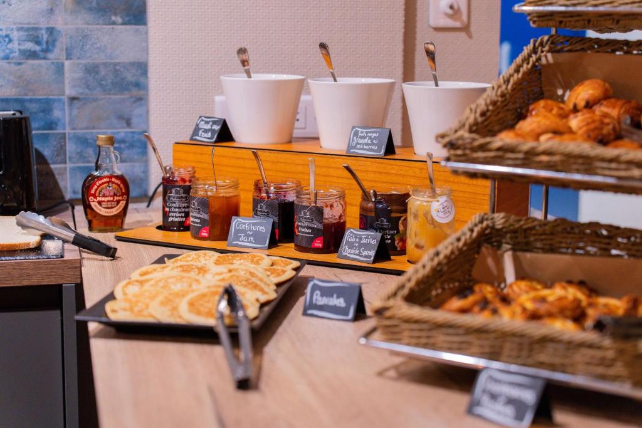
Question: what is distance of the jar with red jam at (319, 220) to the camera
Use a full sentence.
Answer: The jar with red jam at (319, 220) sits 1.96 m from the camera.

Question: What is the longest dimension of the jar with orange marmalade at (428, 220)? Use a full sentence.
Answer: Taking its longest dimension, the jar with orange marmalade at (428, 220) measures about 0.13 m.

Question: dist the black serving tray at (178, 327) to the jar with orange marmalade at (428, 220)? Use a full sentence.
Answer: The Euclidean distance from the black serving tray at (178, 327) to the jar with orange marmalade at (428, 220) measures 0.50 m.

Question: I'm about to grab the jar with red jam at (319, 220). How wide is it? Use a full sentence.
Answer: To grasp the jar with red jam at (319, 220), the gripper must open about 0.09 m.

Question: Could you estimate how far the metal tongs at (244, 338) is from the camera? Tell me briefly.
Answer: The metal tongs at (244, 338) sit 1.52 m from the camera.

Question: How distant is the jar with red jam at (319, 220) from the maple syrup bottle at (105, 190)? Use a full sentence.
Answer: The straight-line distance between the maple syrup bottle at (105, 190) and the jar with red jam at (319, 220) is 0.44 m.

